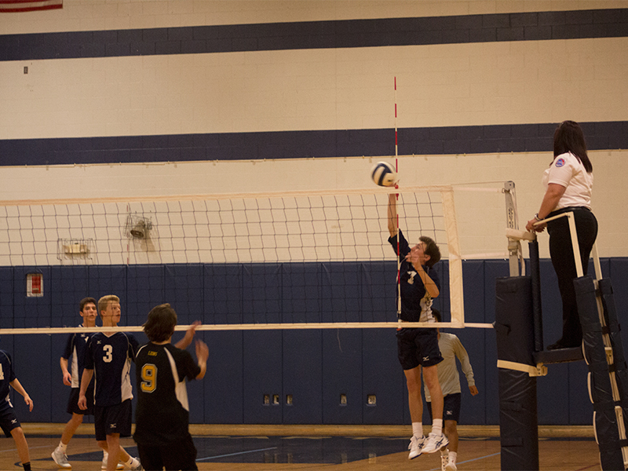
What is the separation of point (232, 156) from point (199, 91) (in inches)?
48.2

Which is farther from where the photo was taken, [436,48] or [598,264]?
[436,48]

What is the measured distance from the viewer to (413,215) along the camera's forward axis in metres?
20.1

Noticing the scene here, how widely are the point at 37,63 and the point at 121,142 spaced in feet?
6.74

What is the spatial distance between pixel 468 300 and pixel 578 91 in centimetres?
360

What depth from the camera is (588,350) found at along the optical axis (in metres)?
8.84

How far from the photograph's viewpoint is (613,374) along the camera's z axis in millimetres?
8896

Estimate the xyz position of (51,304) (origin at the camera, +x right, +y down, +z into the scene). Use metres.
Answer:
(-4.04, 1.07, 21.22)

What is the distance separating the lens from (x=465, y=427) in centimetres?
1974

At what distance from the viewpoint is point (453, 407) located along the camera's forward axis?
13309 mm

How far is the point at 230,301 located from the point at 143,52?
4.38 metres

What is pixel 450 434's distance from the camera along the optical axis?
13012mm

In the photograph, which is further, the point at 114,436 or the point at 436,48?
the point at 436,48

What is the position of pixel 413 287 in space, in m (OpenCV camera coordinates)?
(0.88, 0.47, 12.31)

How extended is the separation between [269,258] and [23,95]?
5038mm

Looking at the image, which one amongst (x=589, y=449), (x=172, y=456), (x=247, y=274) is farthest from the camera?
(x=247, y=274)

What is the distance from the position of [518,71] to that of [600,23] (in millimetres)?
1399

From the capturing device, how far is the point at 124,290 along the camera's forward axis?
2098 centimetres

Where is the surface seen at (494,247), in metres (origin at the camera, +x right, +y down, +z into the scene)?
(2.68, 0.18, 20.48)

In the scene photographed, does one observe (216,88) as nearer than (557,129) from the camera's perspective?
No

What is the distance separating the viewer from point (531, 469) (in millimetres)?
9543

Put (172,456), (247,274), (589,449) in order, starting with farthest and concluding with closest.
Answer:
(247,274)
(589,449)
(172,456)

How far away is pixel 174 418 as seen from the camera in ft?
28.4
